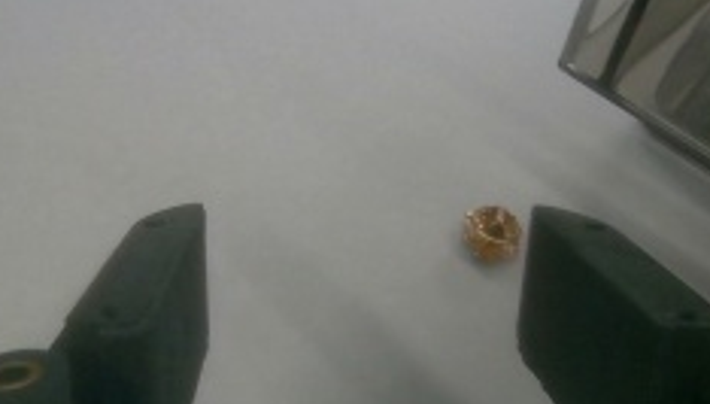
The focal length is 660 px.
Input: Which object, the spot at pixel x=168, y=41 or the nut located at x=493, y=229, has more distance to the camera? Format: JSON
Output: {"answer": "spot at pixel x=168, y=41"}
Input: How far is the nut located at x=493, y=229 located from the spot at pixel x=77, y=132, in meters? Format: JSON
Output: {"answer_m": 0.110}
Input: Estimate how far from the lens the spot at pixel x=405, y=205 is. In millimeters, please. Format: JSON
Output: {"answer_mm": 163}
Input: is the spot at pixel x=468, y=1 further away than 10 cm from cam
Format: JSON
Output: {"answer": true}
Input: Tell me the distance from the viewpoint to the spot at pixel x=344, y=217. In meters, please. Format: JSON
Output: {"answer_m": 0.160}
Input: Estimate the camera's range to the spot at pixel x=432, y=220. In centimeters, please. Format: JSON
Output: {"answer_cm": 16.1}
